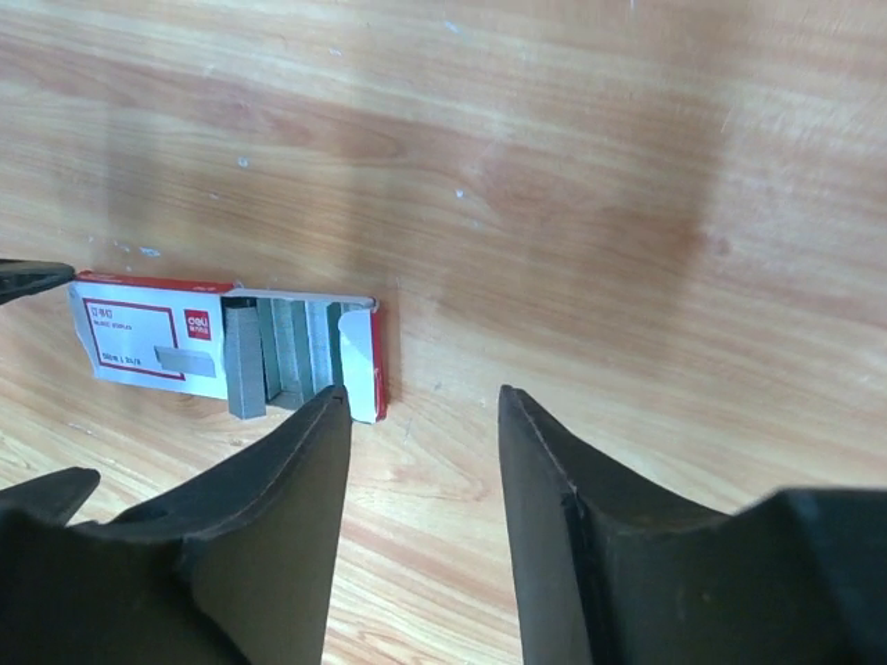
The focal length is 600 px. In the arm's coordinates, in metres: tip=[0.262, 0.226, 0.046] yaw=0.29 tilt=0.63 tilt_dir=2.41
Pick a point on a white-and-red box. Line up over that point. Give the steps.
White-and-red box: pixel (150, 319)
Going straight down, the gripper lands at: (444, 352)
Offset right in the picture ~ -0.101 m
Offset up in the picture ~ 0.004 m
Picture right, in the arm's axes = (cos(yaw), sin(yaw)) = (cos(0.29), sin(0.29)) = (0.958, 0.286)
Picture up, in the arm's axes = (-sin(yaw), cos(yaw)) = (-0.286, 0.958)
Move = offset right * picture right + offset up * picture up = -0.101 * (0.958, 0.286) + 0.004 * (-0.286, 0.958) = (-0.098, -0.025) m
New position = tip + move = (0.262, 0.226) + (-0.098, -0.025) = (0.164, 0.201) m
Distance to move = sqrt((-0.098)**2 + (-0.025)**2) = 0.101 m
Lined up to begin with (within 0.02 m)? 0.101 >= 0.02, so no
